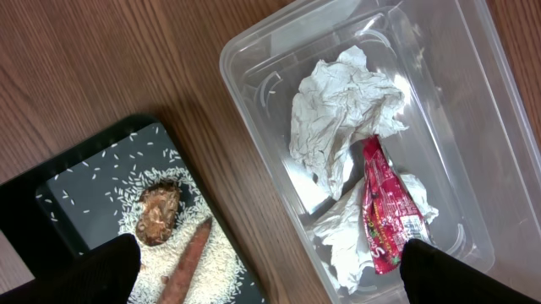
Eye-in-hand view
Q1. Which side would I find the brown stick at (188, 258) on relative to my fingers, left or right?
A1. left

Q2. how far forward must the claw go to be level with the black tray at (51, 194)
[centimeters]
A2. approx. 17.4 centimeters

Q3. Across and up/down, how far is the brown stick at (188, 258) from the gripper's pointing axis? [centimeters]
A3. 8.8 centimeters to the left, 15.6 centimeters down

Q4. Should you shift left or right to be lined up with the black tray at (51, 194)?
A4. left

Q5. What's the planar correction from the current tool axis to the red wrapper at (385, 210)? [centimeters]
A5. 11.3 centimeters to the right, 9.9 centimeters down

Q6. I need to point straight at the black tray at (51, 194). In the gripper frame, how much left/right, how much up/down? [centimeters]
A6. 24.0 centimeters to the left, 9.9 centimeters down

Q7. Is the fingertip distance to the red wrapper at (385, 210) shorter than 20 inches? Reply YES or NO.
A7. YES

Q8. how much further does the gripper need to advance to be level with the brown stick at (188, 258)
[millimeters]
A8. approx. 140 millimeters

